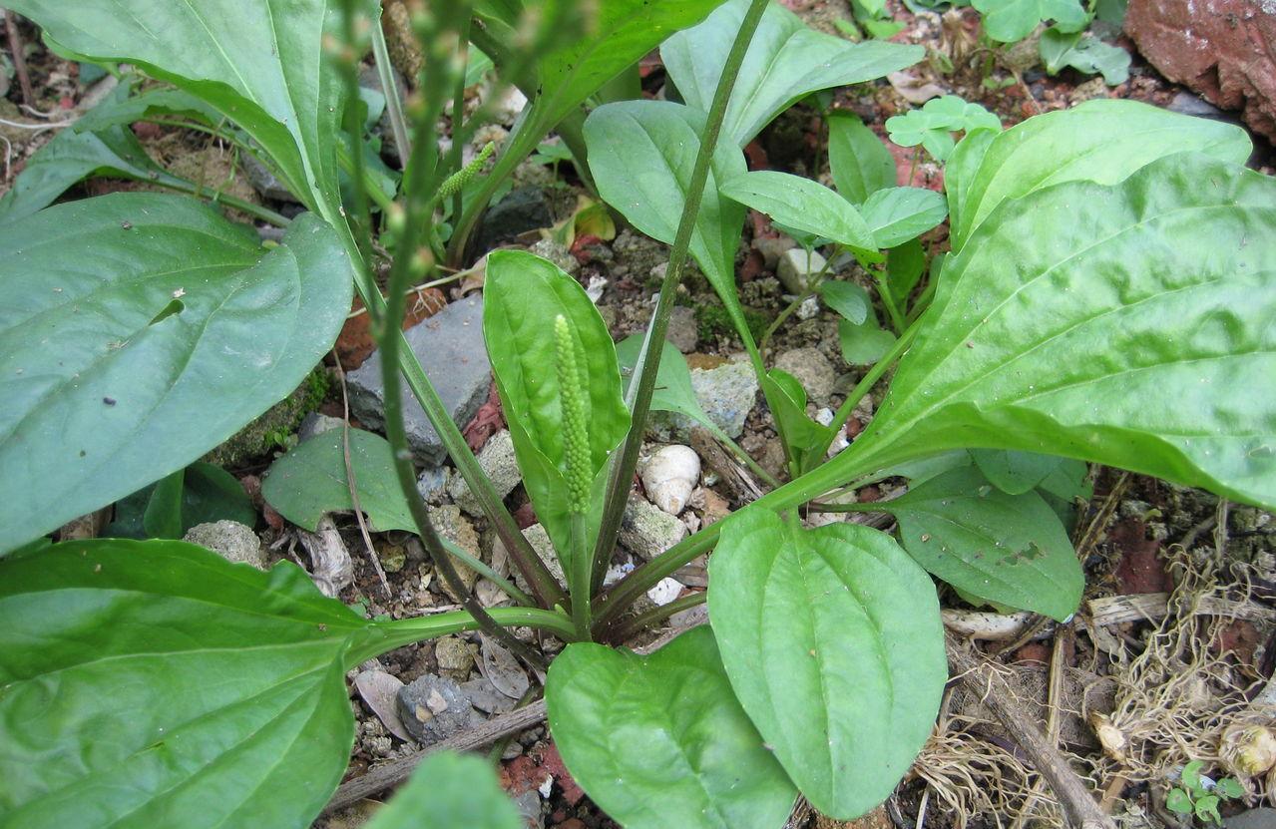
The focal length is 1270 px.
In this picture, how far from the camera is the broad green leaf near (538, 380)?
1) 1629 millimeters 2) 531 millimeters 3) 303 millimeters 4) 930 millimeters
3
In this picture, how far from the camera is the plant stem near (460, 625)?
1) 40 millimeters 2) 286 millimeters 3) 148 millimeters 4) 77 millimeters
2
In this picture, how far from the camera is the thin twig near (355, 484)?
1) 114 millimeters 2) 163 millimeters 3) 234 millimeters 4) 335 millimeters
4
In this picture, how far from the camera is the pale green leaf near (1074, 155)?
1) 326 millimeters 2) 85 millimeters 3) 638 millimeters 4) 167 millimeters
1
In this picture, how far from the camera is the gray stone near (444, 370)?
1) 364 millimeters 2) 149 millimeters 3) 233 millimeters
1
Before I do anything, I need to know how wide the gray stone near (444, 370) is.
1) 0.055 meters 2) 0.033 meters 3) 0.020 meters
2
